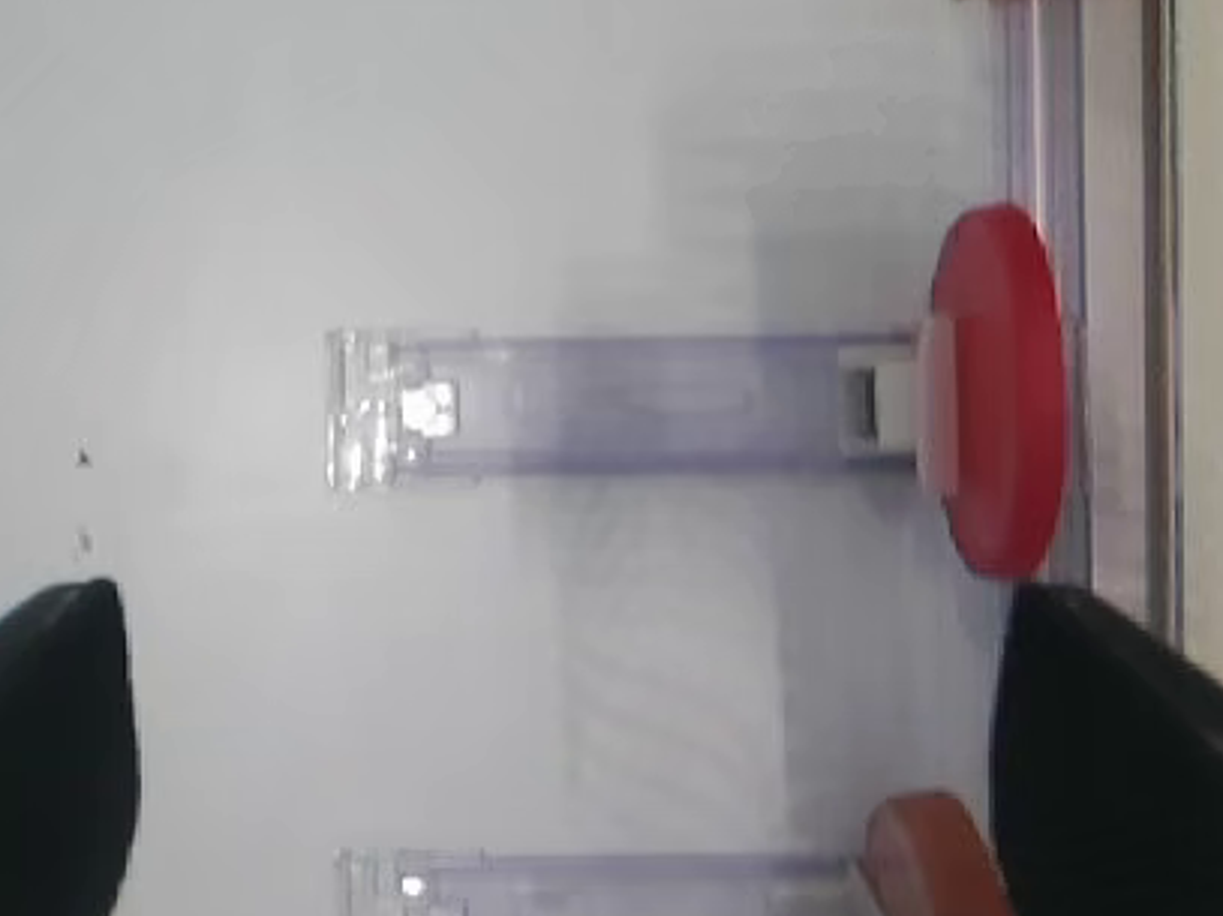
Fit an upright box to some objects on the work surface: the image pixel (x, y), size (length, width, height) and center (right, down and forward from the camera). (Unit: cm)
- clear plastic slider rail: [401, 406]; [14.4, 3.8, 4.3]; [0.2, -1.3, 34.6] cm

